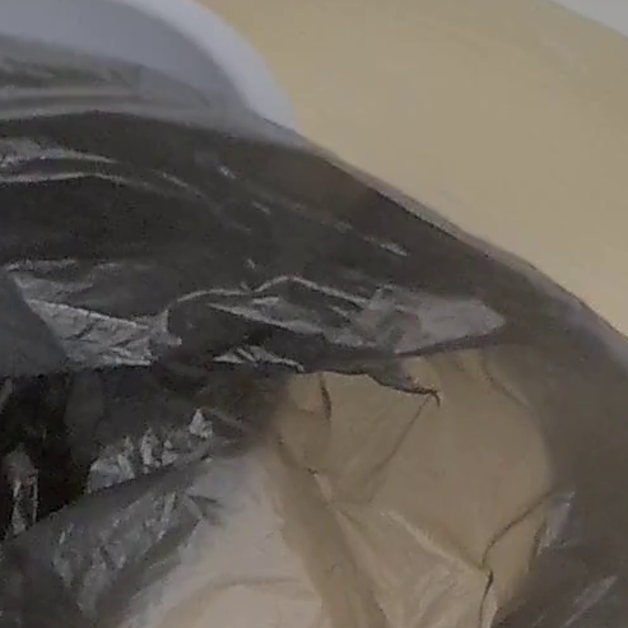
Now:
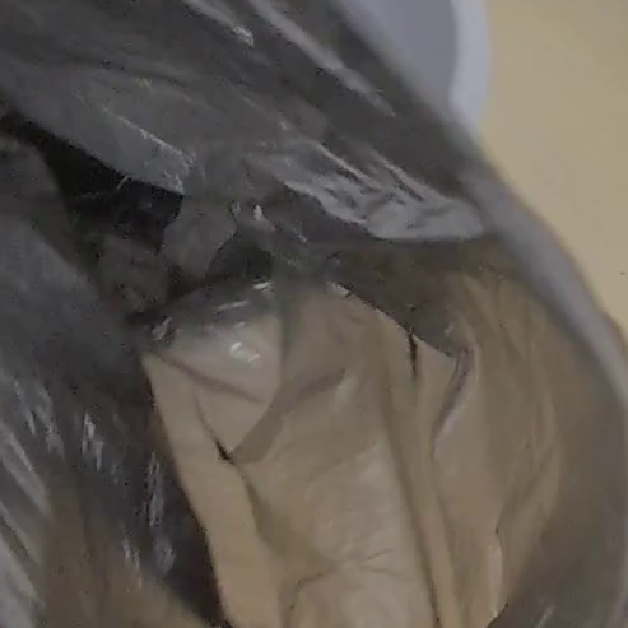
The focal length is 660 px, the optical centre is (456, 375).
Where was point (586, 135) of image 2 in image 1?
[468, 159]
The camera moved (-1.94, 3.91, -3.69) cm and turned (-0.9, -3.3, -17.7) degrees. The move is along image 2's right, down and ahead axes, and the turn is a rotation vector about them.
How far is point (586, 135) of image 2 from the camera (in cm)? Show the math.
Same point in image 1: (468, 159)
Lens distortion: too large to triangulate
Depth ≈ 50.2 cm
